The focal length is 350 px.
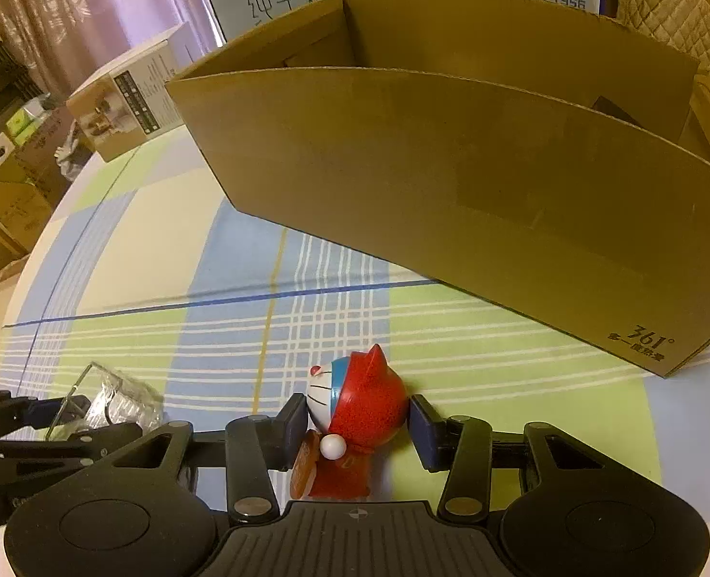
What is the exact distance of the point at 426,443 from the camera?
0.10 m

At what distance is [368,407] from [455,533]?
70 mm

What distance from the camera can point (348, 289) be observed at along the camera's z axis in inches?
8.71

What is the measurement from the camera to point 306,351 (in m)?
0.20

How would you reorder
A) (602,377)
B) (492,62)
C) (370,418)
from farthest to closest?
(492,62) → (602,377) → (370,418)

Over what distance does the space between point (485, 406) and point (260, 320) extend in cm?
14.2

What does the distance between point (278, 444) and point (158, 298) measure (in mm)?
209

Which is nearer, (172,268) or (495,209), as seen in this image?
(495,209)

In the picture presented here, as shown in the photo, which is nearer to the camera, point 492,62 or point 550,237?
point 550,237

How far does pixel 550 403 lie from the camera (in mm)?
158

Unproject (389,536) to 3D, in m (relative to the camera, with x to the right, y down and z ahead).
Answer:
(0.005, 0.039, 0.048)

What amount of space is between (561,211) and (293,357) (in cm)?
15.7

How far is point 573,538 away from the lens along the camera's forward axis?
0.132 feet

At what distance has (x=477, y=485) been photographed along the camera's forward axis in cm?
6.1

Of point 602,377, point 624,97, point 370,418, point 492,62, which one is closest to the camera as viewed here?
point 370,418

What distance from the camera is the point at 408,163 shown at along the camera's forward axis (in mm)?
147

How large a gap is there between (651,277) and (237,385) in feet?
0.72

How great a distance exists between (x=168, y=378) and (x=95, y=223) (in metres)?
0.27

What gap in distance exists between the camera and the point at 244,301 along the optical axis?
0.760 ft

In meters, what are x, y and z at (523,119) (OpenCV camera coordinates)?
(0.054, -0.056, 0.100)

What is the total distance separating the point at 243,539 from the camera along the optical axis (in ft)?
0.15

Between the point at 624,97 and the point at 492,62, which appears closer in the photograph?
the point at 624,97

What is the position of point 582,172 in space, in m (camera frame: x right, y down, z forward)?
(0.077, -0.041, 0.101)
